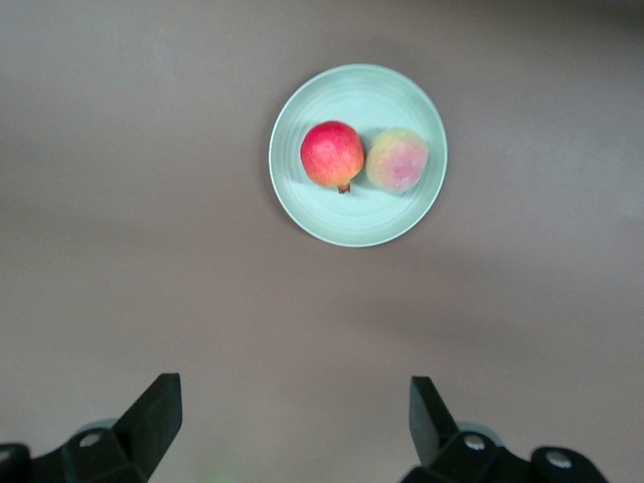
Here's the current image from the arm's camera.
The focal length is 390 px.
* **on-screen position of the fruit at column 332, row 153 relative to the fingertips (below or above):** Above.
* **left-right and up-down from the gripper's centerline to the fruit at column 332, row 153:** Right: 2.2cm / up: 12.8cm.
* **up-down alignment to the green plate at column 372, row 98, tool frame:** Up: 20.4cm.
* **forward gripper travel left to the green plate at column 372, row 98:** 35.4cm.
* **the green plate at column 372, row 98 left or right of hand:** Right.
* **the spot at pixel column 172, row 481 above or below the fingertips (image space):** Below.
